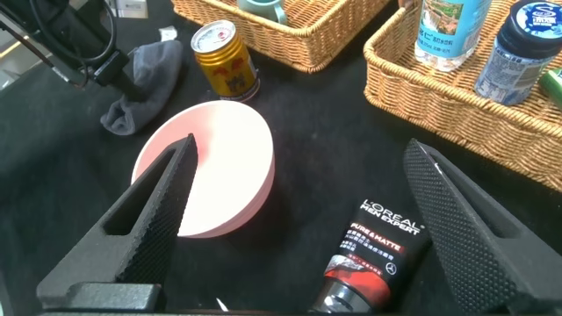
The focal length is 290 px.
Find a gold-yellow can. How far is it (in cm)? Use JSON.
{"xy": [223, 58], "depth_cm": 34.8}
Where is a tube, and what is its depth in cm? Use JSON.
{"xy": [385, 244], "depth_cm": 24.4}
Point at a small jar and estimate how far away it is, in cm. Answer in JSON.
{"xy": [528, 43], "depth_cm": 23.7}
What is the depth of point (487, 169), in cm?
27.5
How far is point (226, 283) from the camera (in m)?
0.283
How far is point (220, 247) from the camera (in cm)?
30.4
